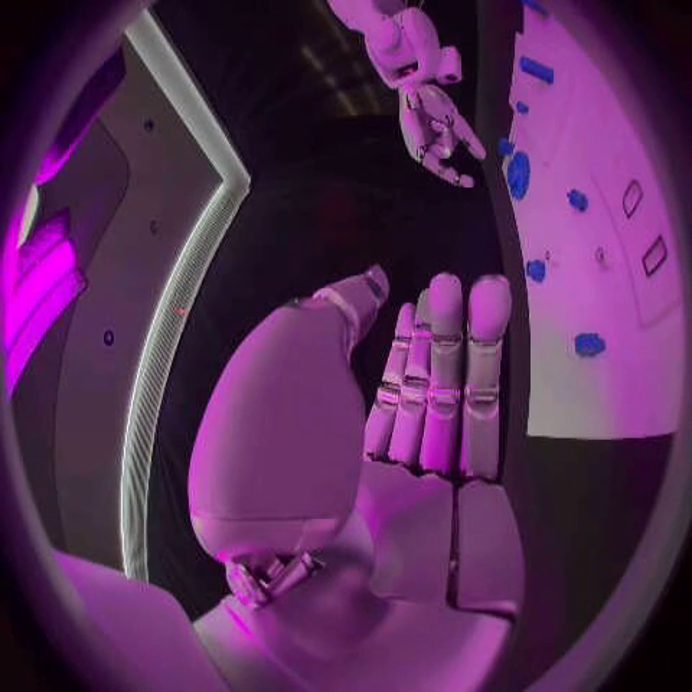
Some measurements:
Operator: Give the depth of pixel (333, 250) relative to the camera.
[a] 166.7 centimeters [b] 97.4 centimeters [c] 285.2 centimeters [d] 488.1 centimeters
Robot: [b] 97.4 centimeters
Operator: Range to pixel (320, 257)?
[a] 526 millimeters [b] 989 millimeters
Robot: [b] 989 millimeters
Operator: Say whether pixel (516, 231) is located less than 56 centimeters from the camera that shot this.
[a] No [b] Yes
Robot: [b] Yes
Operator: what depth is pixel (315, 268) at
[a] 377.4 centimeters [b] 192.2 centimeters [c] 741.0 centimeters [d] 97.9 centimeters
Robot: [d] 97.9 centimeters
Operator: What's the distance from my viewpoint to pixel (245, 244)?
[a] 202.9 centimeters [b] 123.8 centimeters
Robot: [b] 123.8 centimeters
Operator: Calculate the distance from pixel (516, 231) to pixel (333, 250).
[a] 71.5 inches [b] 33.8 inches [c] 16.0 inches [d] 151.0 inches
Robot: [b] 33.8 inches
